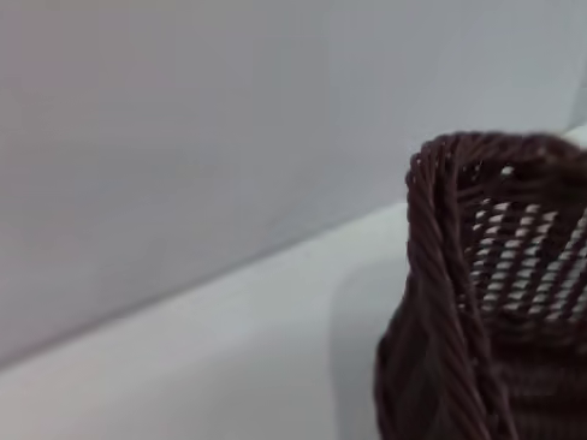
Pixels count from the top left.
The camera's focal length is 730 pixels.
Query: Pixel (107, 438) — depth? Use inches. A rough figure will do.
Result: 17 in, roughly.
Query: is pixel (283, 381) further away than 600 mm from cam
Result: No
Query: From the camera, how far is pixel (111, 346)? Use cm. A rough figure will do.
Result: 48 cm.
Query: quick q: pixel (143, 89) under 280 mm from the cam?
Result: No
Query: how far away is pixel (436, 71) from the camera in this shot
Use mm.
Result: The depth is 490 mm.
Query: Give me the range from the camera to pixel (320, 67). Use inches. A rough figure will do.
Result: I'd estimate 17 in.
